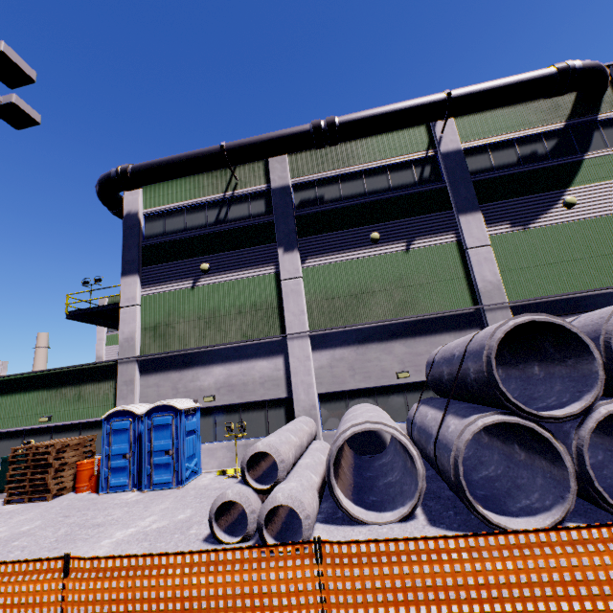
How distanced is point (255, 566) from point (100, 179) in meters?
17.2

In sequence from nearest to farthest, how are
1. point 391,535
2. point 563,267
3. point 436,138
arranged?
point 391,535 → point 563,267 → point 436,138

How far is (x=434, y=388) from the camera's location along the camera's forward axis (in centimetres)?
1059

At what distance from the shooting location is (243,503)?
627 centimetres

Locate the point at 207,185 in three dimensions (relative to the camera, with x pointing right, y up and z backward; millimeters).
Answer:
(-5142, 6285, -15898)

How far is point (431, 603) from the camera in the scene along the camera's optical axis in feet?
9.82

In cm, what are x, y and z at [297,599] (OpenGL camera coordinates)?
(-9, -302, -316)

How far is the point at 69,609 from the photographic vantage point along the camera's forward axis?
471 cm

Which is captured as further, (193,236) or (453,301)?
(193,236)

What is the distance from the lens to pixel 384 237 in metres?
13.7

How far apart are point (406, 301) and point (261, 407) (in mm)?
7599

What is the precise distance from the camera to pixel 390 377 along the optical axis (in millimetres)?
12281

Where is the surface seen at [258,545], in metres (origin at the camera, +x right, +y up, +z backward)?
(-0.53, -2.63, -3.37)

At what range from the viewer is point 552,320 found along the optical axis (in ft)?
19.5

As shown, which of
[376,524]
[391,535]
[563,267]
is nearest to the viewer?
[391,535]

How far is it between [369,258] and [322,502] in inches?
374

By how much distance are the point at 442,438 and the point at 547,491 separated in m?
1.94

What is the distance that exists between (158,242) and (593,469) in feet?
58.9

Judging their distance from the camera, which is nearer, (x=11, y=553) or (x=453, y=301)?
(x=11, y=553)

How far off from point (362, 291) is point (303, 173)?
22.0 ft

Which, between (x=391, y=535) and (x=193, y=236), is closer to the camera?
(x=391, y=535)

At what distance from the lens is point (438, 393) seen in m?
10.5

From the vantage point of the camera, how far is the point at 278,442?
286 inches
